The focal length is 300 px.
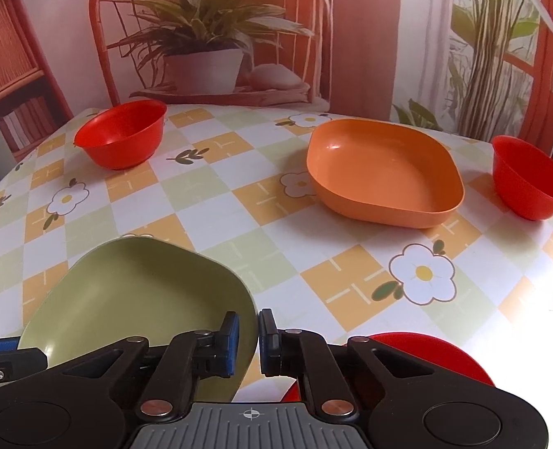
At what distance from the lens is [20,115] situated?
0.497m

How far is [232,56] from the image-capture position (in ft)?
1.563

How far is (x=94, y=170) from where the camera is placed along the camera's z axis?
33.4 cm

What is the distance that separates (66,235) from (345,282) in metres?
0.264

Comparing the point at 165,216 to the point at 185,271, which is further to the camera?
the point at 165,216

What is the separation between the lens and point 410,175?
300 millimetres

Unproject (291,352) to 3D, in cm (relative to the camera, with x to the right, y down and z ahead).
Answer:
(0.5, 4.2, 9.5)

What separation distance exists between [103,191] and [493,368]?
0.399 metres

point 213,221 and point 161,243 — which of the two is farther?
point 213,221

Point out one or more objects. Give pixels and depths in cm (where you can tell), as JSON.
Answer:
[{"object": "small red bowl", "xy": [530, 180]}, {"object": "table", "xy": [221, 189], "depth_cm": 29.3}, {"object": "orange plate", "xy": [386, 172], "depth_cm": 30.1}]

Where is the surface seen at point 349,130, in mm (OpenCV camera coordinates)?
(82, -104, 324)

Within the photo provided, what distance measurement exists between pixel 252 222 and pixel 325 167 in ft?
0.313

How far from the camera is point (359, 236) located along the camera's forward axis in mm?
244

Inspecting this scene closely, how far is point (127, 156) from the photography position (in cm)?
30.6

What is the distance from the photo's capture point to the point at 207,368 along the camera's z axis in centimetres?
8.7

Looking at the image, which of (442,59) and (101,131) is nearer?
(101,131)

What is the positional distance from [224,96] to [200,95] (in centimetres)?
4.6

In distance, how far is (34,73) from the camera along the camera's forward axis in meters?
0.444
